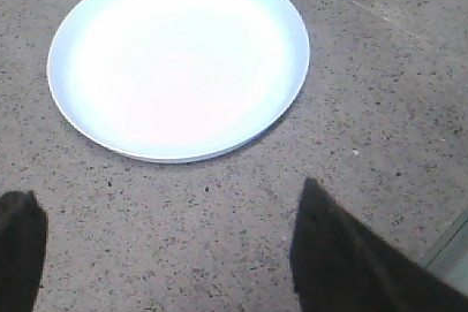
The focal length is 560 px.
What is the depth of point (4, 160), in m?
0.379
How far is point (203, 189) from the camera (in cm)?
34.8
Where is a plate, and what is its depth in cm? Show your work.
Location: (180, 60)
Endpoints: (47, 62), (308, 62)
Span in the image = 308 − 47 = 261 px
True span ≈ 18.2 cm
Depth = focal length × true span ÷ span in the image = 560 × 18.2 ÷ 261 = 39.0 cm
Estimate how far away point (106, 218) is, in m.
0.344
